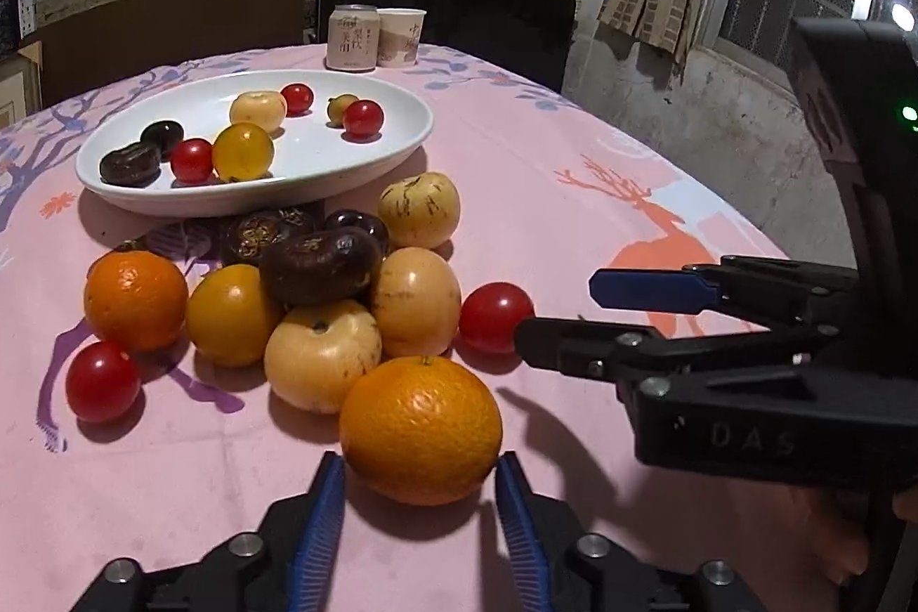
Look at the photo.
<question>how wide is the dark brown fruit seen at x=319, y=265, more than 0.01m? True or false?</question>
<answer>True.</answer>
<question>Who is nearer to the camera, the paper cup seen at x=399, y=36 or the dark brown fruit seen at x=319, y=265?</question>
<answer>the dark brown fruit</answer>
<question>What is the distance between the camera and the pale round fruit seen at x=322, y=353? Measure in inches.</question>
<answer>That's 5.2in.</answer>
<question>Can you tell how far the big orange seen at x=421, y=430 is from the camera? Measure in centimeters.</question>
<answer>Roughly 10.8cm.</answer>
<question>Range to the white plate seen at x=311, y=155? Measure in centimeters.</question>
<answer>It's about 26.4cm away.</answer>
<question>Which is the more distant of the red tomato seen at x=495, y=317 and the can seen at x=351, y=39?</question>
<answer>The farther one is the can.</answer>
